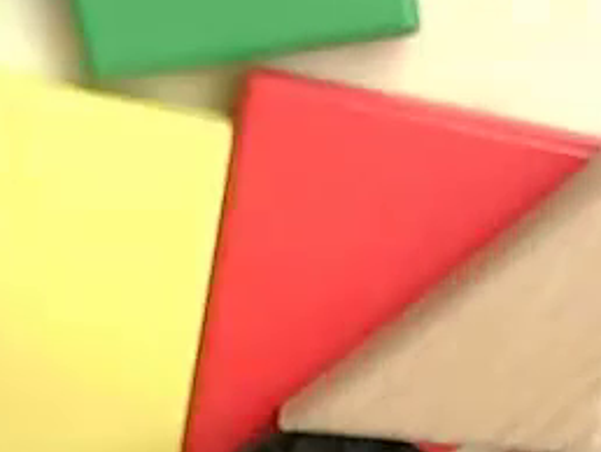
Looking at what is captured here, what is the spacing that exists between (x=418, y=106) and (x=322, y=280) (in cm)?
2.2

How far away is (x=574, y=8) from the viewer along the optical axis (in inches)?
4.45

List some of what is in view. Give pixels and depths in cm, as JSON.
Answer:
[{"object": "plain wood triangle", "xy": [511, 315], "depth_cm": 10.8}]

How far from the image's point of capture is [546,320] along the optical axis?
108 mm

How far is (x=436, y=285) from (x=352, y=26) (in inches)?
1.16

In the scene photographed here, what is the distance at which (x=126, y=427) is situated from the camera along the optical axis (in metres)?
0.122

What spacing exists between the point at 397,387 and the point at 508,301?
0.015m

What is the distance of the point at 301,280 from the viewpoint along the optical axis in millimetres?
116

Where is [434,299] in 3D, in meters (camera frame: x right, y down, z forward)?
(0.014, 0.008, 0.112)

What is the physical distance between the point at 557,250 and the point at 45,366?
0.058 m

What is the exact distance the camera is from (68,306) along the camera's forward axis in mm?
118

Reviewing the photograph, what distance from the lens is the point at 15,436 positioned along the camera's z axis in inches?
4.85

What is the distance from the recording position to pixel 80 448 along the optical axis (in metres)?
0.123

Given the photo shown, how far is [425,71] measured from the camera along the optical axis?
0.116 metres

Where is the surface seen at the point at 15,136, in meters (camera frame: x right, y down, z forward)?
(-0.029, -0.009, 0.114)
